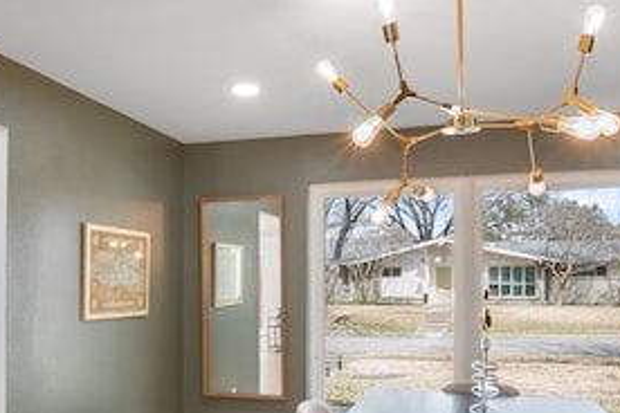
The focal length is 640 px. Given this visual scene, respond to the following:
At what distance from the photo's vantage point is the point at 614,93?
4117 millimetres

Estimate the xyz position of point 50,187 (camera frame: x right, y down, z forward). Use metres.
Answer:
(-1.45, -0.11, 3.42)

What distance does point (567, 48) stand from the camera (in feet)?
10.7

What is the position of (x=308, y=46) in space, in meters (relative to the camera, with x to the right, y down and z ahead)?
(-0.03, -0.74, 3.10)

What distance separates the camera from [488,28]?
2.98 m

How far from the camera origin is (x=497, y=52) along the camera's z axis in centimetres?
330

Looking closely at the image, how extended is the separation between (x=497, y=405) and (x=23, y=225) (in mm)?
2574

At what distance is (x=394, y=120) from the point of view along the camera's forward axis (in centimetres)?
457

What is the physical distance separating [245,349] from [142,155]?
5.67ft

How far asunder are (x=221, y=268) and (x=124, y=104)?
5.39 ft

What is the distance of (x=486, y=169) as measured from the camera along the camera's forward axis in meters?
4.74

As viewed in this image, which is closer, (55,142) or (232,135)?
(55,142)

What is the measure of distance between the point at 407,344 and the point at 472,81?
1983mm

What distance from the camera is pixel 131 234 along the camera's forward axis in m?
4.25

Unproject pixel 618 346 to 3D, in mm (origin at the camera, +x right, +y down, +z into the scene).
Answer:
(2031, 962, 4592)

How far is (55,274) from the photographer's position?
342cm

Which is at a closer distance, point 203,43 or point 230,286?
point 203,43

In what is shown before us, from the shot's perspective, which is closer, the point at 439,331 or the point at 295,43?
the point at 295,43

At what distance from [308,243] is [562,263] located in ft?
5.74

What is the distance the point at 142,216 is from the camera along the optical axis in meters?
4.49

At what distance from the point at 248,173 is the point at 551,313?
7.86ft
